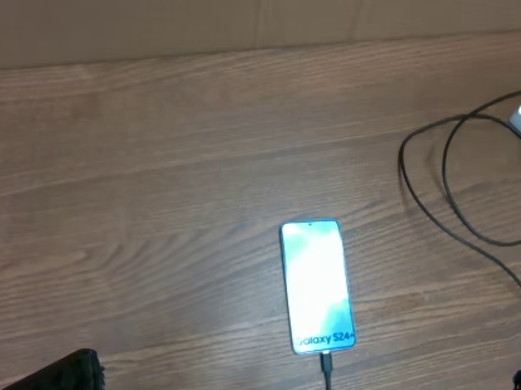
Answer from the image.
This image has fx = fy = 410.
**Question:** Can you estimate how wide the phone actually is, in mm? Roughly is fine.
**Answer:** About 74 mm

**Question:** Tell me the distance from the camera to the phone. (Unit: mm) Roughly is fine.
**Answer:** About 493 mm

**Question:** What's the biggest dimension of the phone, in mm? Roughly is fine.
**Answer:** About 157 mm

